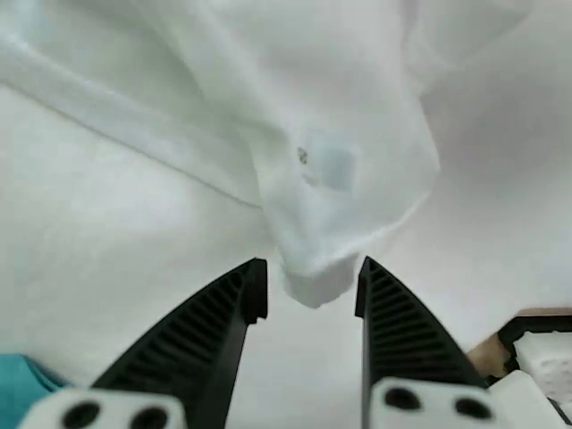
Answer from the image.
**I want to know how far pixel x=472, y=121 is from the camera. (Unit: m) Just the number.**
0.153

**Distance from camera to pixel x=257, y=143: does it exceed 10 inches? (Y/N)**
N

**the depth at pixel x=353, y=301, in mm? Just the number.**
191

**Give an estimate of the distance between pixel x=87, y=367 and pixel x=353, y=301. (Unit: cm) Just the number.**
13.1

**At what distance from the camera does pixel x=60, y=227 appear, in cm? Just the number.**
15.7

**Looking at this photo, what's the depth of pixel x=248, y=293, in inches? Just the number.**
4.7

